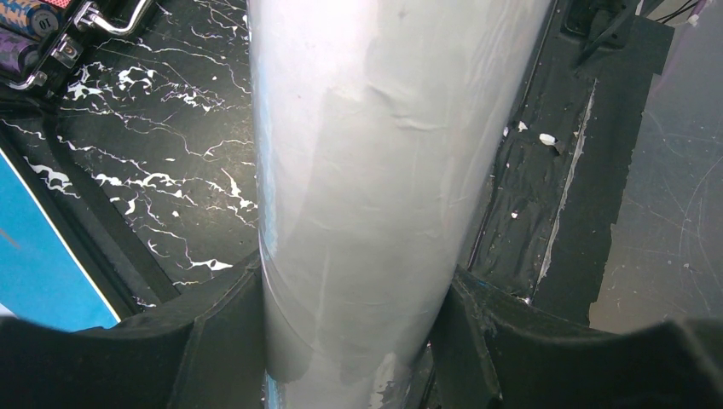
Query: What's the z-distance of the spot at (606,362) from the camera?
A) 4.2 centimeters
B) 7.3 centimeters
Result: A
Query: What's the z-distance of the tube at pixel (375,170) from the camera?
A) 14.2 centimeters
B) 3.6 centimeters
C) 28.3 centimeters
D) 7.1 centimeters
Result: D
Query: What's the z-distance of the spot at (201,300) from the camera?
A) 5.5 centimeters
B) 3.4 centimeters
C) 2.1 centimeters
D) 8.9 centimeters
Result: D
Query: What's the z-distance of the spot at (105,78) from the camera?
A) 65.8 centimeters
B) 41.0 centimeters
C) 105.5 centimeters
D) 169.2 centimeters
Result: B
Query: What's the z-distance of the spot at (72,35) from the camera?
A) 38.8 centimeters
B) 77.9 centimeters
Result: A
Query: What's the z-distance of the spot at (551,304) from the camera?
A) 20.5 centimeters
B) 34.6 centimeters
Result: B
